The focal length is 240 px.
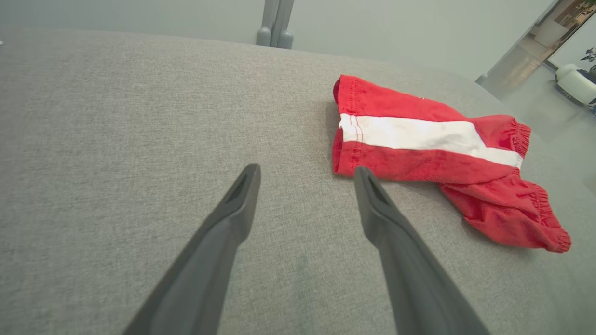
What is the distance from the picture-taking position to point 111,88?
0.672ft

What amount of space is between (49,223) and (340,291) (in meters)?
0.18

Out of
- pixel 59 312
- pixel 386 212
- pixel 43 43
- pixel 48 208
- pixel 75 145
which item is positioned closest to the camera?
pixel 386 212

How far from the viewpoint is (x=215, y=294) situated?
0.209ft

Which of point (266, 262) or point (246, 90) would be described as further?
point (246, 90)

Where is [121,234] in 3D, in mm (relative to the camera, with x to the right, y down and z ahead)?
(-107, 41, 141)

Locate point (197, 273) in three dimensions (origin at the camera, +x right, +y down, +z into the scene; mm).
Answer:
(-26, 27, 61)

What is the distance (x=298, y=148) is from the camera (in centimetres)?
22.1

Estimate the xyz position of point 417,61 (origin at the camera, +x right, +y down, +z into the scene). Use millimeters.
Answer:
(462, -409, 882)

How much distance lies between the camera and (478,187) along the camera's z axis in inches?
8.15

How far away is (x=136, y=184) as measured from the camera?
161mm

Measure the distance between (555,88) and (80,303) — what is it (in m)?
3.89

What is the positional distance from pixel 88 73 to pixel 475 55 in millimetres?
1224

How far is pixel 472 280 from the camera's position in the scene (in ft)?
0.65

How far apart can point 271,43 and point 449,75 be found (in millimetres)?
485

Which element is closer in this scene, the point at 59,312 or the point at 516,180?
the point at 59,312

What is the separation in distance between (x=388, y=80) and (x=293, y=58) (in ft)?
0.52

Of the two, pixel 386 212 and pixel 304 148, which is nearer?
pixel 386 212

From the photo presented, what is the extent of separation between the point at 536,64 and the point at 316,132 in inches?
172.66

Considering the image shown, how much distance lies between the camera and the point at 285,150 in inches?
8.47

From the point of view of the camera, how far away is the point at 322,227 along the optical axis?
182 millimetres

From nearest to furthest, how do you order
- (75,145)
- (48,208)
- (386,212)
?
(386,212), (48,208), (75,145)

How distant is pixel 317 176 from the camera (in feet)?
0.68
